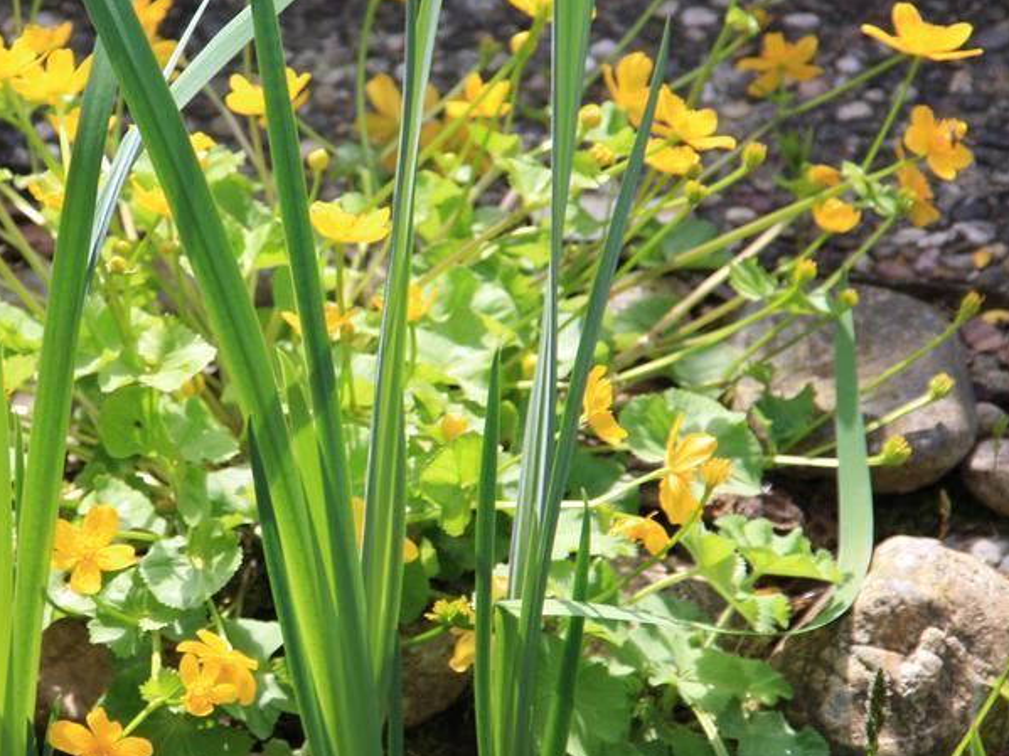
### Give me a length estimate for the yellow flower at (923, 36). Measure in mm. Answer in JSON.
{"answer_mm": 43}

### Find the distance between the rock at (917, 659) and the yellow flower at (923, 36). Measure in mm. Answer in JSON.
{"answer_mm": 217}

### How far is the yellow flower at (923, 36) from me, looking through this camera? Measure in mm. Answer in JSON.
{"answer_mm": 940}

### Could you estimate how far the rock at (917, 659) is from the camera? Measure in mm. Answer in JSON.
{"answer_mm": 927}

